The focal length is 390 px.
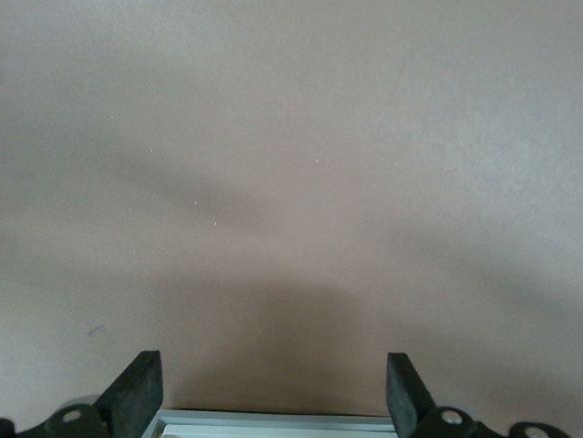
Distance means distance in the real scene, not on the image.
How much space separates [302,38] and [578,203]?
285 mm

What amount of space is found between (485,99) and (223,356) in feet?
1.132

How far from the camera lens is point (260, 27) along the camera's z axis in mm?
313

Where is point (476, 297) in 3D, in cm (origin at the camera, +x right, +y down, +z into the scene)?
(18.1, 7.7, 37.0)

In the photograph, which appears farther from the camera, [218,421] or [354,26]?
[218,421]

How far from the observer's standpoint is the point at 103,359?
1.322 ft

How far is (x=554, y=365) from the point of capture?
0.388 meters

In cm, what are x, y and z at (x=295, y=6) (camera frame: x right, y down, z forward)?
(0.3, -16.9, 30.9)

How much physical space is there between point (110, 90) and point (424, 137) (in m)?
0.271

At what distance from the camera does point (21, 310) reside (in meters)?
0.391

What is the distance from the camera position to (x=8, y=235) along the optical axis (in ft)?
1.212

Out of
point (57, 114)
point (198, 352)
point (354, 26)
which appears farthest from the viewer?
point (198, 352)

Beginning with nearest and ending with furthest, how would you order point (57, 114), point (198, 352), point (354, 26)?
point (354, 26)
point (57, 114)
point (198, 352)

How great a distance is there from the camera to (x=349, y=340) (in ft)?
1.270

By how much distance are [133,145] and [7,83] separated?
11.5cm

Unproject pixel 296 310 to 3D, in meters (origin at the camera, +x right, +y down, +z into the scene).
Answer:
(0.005, 0.091, 0.380)

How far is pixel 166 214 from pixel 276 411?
0.244m

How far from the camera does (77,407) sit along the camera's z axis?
0.109 metres

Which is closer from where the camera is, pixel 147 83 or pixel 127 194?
pixel 147 83

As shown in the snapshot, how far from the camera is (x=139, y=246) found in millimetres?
367

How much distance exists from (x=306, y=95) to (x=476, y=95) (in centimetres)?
14.3

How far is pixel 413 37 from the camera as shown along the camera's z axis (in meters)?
0.311
